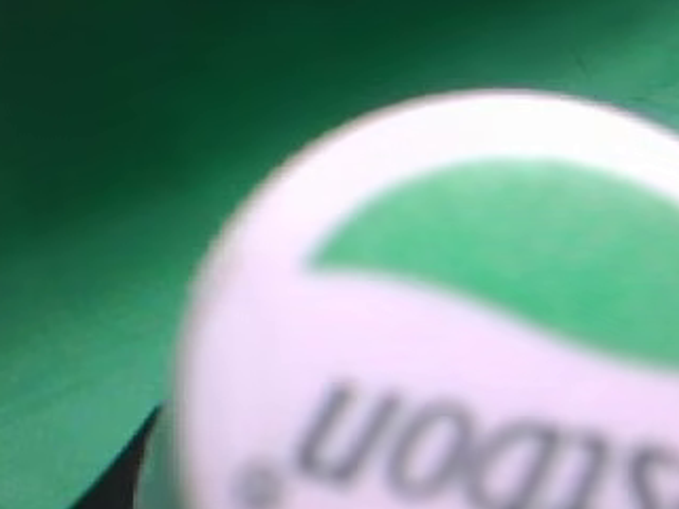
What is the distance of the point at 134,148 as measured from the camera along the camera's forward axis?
0.435 m

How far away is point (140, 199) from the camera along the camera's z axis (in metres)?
0.426

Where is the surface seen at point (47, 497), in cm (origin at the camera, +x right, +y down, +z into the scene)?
(-10.4, 8.7, 37.9)

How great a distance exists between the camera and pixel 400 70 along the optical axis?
0.450m

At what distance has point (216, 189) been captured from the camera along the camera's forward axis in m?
0.427

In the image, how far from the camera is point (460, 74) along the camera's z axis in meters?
0.449

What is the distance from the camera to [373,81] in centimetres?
44.8

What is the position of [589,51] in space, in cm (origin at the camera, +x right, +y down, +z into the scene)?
(11.0, -8.9, 45.3)

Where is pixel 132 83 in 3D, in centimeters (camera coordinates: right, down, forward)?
(-8.9, -7.4, 44.9)

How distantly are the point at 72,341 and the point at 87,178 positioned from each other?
0.070m

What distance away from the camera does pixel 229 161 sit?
0.433 metres

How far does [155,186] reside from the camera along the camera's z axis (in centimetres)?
42.8

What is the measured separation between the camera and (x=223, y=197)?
426mm

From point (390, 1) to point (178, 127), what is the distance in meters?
0.112

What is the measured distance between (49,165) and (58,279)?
52 millimetres
